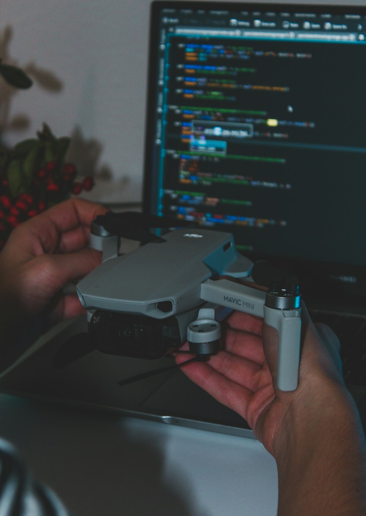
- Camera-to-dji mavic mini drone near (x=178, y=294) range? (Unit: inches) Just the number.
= 16.2
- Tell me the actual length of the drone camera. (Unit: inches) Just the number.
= 2.0
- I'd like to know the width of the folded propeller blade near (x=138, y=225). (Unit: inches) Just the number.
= 0.7
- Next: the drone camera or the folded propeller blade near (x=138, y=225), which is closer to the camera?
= drone camera
